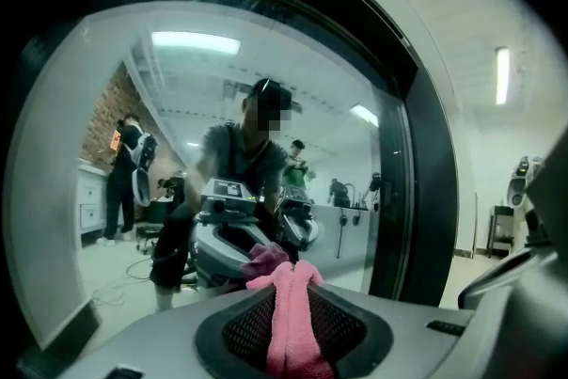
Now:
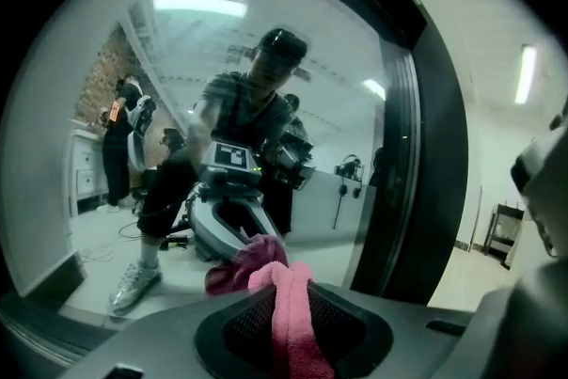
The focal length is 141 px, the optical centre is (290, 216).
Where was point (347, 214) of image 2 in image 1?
[350, 242]
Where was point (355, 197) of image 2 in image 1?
[356, 224]
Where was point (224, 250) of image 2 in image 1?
moved
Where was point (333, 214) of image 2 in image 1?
[336, 245]
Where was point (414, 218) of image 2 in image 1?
[409, 269]
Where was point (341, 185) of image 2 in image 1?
[341, 216]
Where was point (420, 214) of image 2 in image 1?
[415, 266]
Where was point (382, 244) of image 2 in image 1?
[383, 290]
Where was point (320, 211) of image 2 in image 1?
[323, 243]
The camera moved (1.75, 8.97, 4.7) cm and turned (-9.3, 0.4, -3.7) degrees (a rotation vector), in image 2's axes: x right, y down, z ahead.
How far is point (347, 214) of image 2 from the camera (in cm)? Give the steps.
Same point in image 1: (350, 242)
Lens distortion: small
Corrected for the turn = (350, 242) rotated by (9.3, -0.4, 3.7) degrees = (347, 222)
Parallax in y = 222 − 214 = 8 px, too small to triangulate
Estimated depth ≈ 119.5 cm
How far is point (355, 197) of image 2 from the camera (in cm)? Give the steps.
Same point in image 1: (356, 224)
Lens distortion: small
Corrected for the turn = (356, 224) rotated by (9.3, -0.4, 3.7) degrees = (355, 205)
Parallax in y = 205 − 197 = 8 px, too small to triangulate
Estimated depth ≈ 121.1 cm
